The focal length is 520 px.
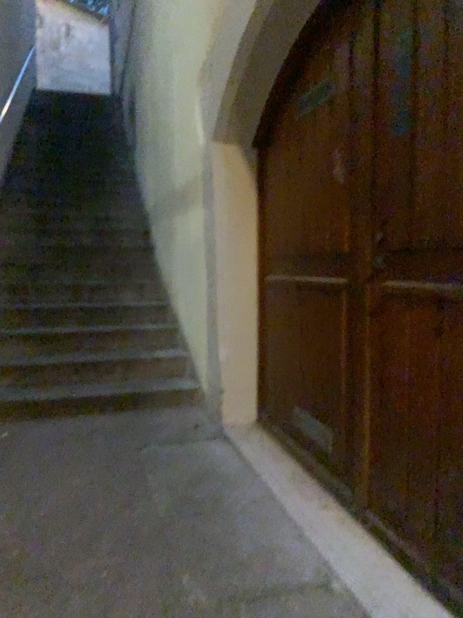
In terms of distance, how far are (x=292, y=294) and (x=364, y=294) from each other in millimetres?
748

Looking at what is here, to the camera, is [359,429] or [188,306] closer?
[359,429]

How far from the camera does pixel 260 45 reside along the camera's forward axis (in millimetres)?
2502

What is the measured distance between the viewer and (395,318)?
5.94 feet

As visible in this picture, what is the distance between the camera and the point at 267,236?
3.11 m

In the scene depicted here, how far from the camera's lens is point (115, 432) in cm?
296

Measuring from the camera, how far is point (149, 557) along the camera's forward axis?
175 centimetres

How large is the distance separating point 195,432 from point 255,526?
1.06 metres

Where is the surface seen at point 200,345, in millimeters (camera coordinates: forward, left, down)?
(3641, 213, 302)

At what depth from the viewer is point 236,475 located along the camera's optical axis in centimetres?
239

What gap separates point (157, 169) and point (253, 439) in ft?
10.1

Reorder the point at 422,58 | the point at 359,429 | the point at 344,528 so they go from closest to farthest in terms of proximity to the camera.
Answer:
the point at 422,58 < the point at 344,528 < the point at 359,429

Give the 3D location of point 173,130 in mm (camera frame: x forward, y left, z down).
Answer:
(4199, 461, -1390)

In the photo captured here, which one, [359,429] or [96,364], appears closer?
[359,429]

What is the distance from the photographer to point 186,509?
207 centimetres

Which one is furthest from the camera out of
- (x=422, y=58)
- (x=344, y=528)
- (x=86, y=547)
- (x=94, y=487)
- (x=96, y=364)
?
(x=96, y=364)

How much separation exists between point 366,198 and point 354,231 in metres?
0.15

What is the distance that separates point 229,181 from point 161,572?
2.05 m

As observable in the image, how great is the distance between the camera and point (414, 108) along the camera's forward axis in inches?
65.8

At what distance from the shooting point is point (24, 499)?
2174mm

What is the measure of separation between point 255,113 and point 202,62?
2.27 feet

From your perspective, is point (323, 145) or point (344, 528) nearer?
point (344, 528)

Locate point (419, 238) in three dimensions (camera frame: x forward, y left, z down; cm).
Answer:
(168, -61, -20)
